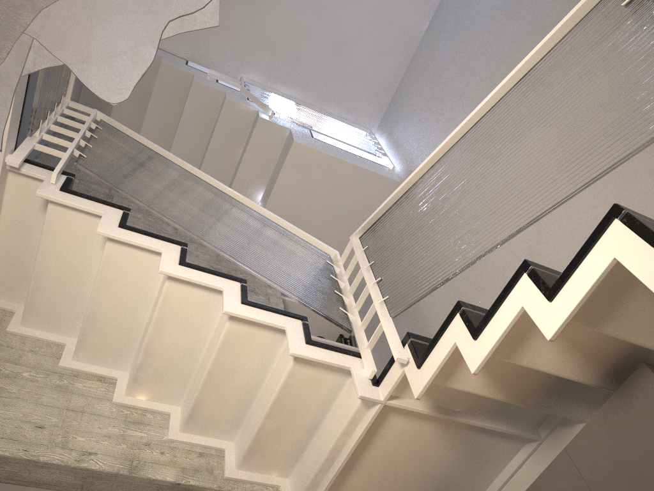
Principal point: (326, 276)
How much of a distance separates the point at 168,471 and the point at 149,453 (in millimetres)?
131

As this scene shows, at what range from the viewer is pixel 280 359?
2633 mm

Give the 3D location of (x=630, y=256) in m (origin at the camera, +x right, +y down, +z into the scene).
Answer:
(0.77, -0.05, 1.43)

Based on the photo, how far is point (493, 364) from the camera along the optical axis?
2185 millimetres

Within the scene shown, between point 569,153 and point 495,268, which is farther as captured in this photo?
point 495,268

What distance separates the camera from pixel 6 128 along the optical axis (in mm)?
2458

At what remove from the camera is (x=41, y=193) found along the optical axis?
8.38ft

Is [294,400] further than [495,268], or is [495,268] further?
[495,268]

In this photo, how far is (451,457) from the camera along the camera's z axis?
2.73m

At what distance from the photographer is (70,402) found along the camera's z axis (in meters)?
2.74

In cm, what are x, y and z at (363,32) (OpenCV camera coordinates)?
(35, -234, 541)

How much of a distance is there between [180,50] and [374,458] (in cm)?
425

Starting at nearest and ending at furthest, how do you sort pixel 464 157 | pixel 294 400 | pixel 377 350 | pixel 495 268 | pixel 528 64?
pixel 528 64 < pixel 464 157 < pixel 294 400 < pixel 495 268 < pixel 377 350

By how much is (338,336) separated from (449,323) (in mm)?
2988

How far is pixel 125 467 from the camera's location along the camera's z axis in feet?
8.44

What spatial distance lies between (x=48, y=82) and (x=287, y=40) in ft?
10.1

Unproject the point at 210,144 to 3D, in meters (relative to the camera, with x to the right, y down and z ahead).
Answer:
(-1.04, -1.18, 5.04)

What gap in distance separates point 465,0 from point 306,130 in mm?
1748

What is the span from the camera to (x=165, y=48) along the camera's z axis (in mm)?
5234

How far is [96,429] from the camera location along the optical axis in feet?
8.77

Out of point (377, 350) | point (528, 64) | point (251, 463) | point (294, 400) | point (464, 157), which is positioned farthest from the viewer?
point (377, 350)

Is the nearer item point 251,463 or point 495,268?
point 251,463

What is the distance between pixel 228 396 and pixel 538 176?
1.75 meters
